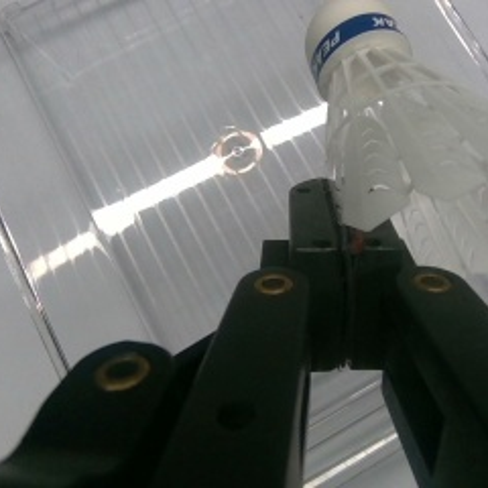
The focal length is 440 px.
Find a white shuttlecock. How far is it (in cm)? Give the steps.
Pixel: (425, 141)
Edge pixels: (371, 228), (471, 92)
Size in the image = sqrt((471 - 371)^2 + (228 - 92)^2) = 169 px
True size: about 3.6 cm
Distance from the camera = focal length * true size / size in the image = 440 * 3.6 / 169 = 9.4 cm
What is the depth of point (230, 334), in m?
0.068
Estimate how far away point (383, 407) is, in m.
0.198
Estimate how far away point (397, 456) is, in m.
0.196
